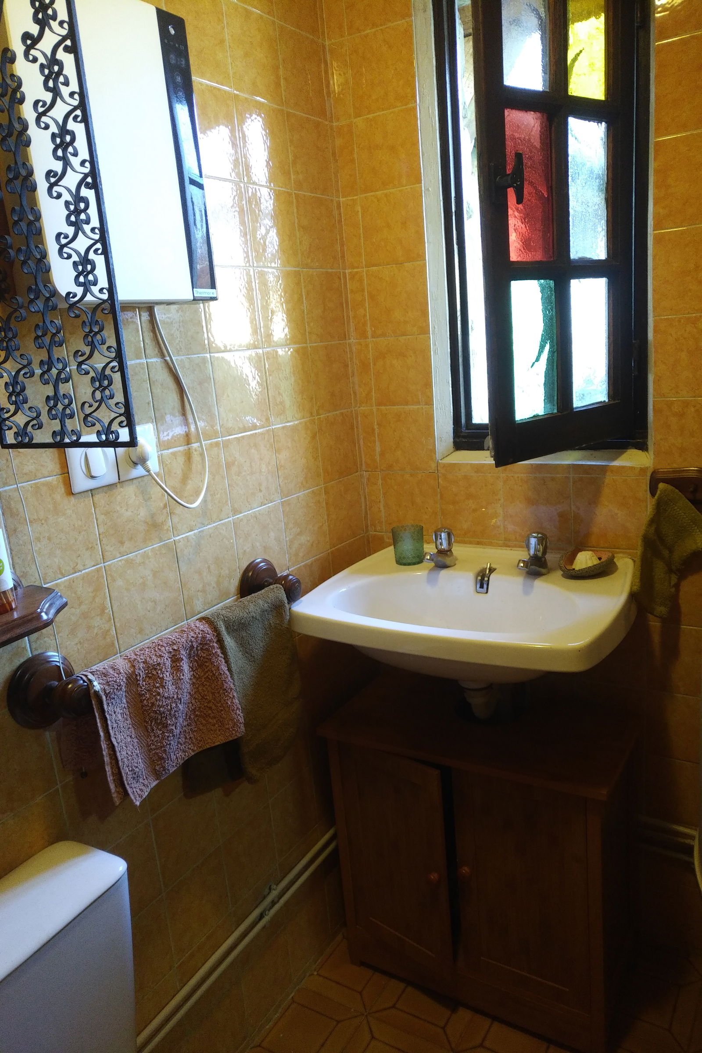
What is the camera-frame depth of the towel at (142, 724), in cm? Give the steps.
Edge pixels: (62, 758), (232, 681)
Actual size parallel to the image plane ≈ 29.0 cm
Size in the image = √((232 − 62)² + (758 − 681)²) = 187 px
Focal length ≈ 730 px
Depth = focal length × actual size ÷ size in the image = 730 × 29.0 ÷ 187 = 113.2 cm
